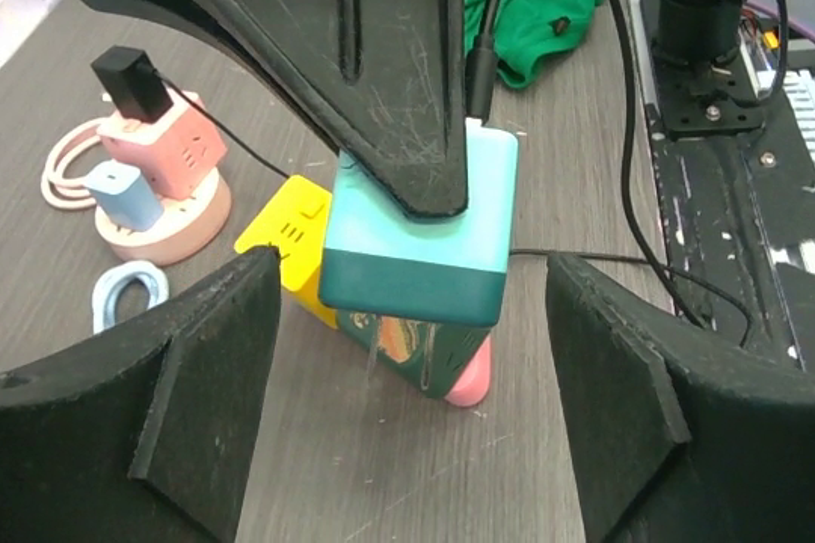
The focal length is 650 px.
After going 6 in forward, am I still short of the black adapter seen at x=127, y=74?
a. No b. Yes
b. Yes
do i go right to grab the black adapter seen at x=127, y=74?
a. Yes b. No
b. No
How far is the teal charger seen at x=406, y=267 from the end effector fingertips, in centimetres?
1.1 cm.
